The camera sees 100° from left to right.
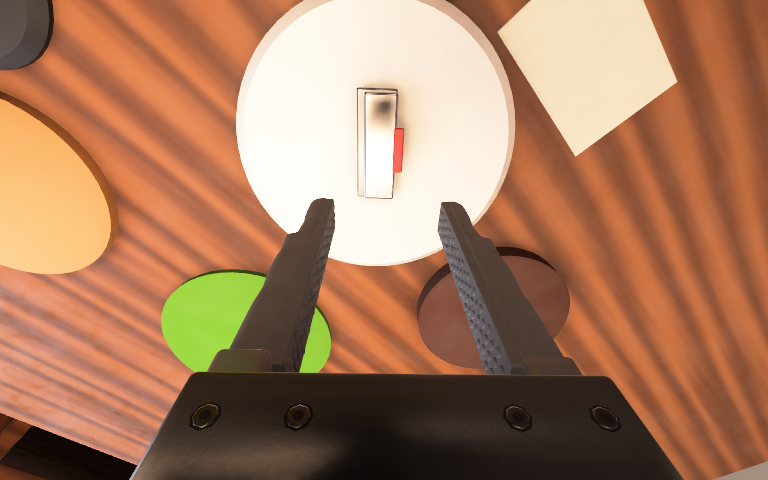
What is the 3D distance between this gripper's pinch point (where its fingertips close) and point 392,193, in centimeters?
11.8

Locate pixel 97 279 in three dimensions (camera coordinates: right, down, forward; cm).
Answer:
(-31.3, 4.3, 35.5)

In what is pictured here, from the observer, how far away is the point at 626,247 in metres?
0.345

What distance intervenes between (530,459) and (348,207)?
0.873 ft

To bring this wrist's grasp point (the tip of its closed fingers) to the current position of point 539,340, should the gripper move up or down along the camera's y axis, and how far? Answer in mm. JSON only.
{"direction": "down", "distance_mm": 39}

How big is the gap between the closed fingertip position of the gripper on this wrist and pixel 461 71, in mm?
152

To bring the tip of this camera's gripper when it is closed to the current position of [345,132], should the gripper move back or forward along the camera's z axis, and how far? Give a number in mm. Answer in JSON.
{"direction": "forward", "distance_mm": 101}

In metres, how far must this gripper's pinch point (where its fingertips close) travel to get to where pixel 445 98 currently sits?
0.141

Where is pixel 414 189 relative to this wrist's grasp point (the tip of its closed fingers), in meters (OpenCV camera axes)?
(0.026, -0.033, 0.126)

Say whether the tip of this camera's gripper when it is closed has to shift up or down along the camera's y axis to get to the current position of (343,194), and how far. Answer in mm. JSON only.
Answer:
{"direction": "up", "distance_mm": 28}

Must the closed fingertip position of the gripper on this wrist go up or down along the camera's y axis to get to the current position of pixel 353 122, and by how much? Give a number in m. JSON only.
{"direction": "up", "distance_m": 0.083}

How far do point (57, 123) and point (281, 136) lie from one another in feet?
0.628

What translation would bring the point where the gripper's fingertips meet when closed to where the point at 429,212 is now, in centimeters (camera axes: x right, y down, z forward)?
(4.1, -1.3, 13.8)

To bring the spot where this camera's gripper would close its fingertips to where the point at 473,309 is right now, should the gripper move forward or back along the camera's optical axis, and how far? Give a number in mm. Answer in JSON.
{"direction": "back", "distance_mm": 60}

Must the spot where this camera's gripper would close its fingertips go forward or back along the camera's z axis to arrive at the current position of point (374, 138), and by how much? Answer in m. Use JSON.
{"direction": "forward", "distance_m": 0.091}

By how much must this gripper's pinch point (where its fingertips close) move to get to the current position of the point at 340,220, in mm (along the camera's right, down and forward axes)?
(-43, -6, 141)

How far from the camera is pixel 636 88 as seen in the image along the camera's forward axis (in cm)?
26.7

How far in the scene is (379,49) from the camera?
0.239 m

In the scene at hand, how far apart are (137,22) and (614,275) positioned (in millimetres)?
500

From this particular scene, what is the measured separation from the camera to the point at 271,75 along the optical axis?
24.7 centimetres
